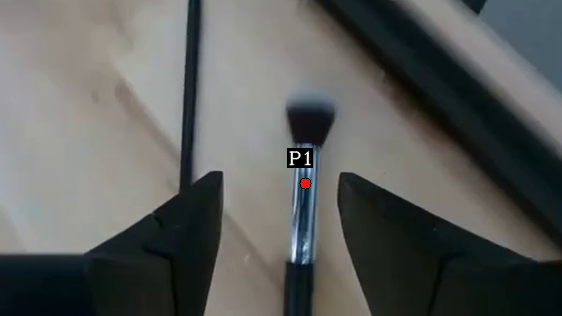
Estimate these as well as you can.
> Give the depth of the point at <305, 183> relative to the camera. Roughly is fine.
Approximately 16 cm.
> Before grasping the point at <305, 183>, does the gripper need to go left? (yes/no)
No.
